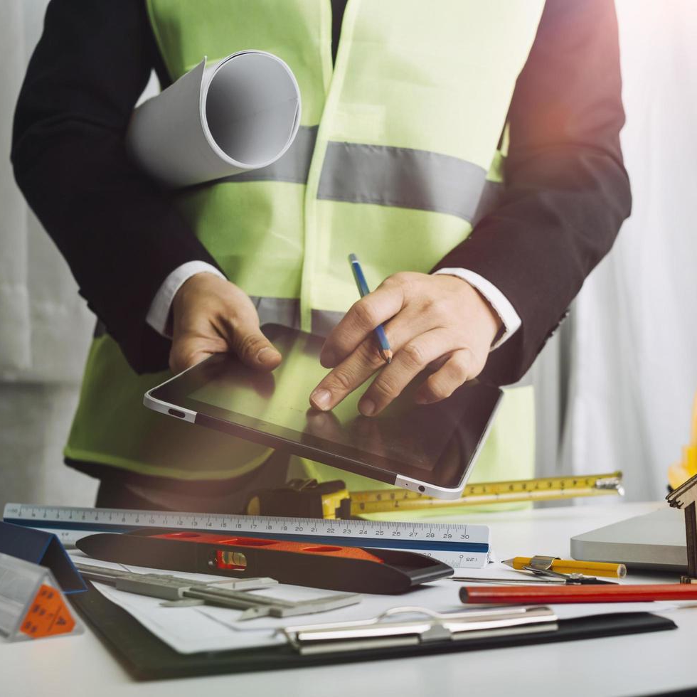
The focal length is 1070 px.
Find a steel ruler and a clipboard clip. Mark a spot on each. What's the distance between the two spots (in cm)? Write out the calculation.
Steel ruler: pixel (277, 528), depth ≈ 71.5 cm
Clipboard clip: pixel (418, 627), depth ≈ 49.6 cm
Difference in the image plane ≈ 8.7 cm
Depth difference = 71.5 - 49.6 = 21.9 cm
Total distance = √(difference in the image plane² + depth difference²) = √(8.7² + 21.9²) = 23.6 cm
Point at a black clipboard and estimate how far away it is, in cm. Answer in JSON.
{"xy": [279, 658], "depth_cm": 47.1}
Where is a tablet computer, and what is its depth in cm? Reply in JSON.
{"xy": [339, 429], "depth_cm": 80.3}
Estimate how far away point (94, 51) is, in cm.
109.3
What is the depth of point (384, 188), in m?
1.14
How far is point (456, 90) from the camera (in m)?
1.14
